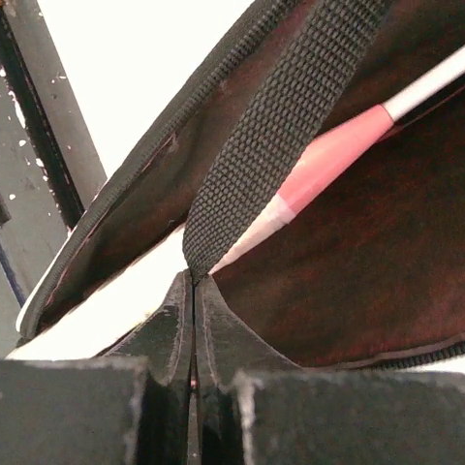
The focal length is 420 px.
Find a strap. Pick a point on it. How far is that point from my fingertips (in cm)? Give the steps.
Where the fingertips would meet: at (193, 280), depth ≈ 14.9 cm
Strap: at (287, 111), depth ≈ 11.2 cm
Ahead = object depth - fingertip depth = 11.2 - 14.9 = -3.7 cm
Right of the fingertips ≈ 2.5 cm
Down from the fingertips ≈ -4.9 cm
Straight-line distance = √(ahead² + right² + down²) = √((-3.7)² + 2.5² + (-4.9)²) = 6.6 cm
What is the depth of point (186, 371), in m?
0.067
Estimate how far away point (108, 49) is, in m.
0.258
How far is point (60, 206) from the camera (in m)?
0.288
